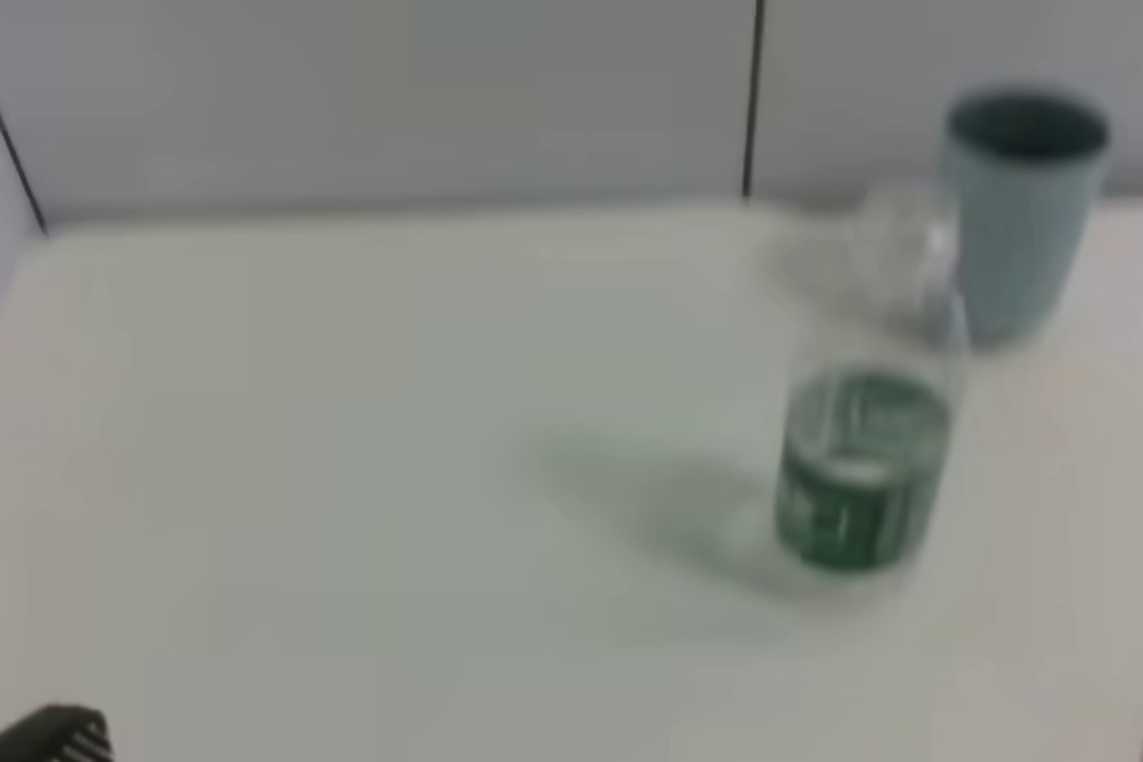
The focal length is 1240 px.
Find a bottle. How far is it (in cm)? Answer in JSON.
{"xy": [867, 461], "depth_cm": 40.5}
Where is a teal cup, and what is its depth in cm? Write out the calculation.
Pixel: (1025, 199)
Opposite edges: (1026, 87), (1026, 332)
Size in pixels = 332 - 87 = 245 px
Real size: about 11.3 cm
Depth = focal length * real size / size in pixels = 1240 * 11.3 / 245 = 57.2 cm
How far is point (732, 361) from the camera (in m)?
0.56
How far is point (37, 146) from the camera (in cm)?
67.1
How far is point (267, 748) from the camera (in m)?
0.41
